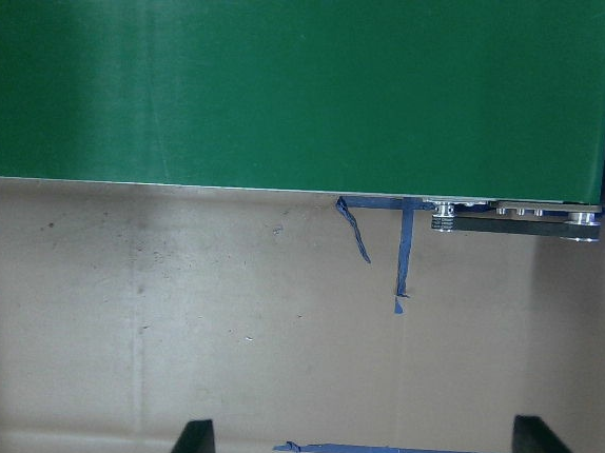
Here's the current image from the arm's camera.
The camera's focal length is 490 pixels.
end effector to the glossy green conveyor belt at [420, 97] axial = 22.3 cm
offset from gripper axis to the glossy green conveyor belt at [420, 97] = right: 5.8 cm, up: 15.0 cm
